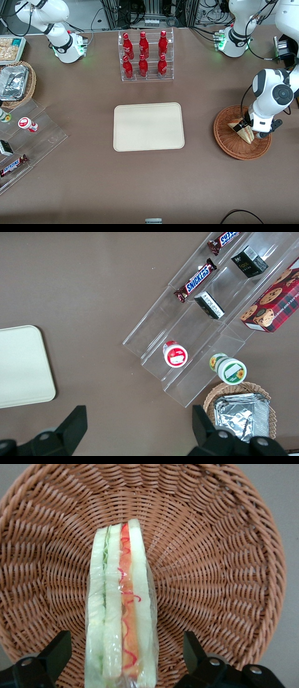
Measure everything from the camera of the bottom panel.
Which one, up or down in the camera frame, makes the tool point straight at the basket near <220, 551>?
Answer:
Up, in the camera frame.
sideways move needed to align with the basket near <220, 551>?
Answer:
Roughly 3.9 in right for the basket near <220, 551>.
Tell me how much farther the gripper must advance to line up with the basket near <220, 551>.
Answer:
2.5 in in the pointing direction.
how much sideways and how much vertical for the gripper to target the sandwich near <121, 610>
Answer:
You'd go 0.2 in left and 1.1 in up.
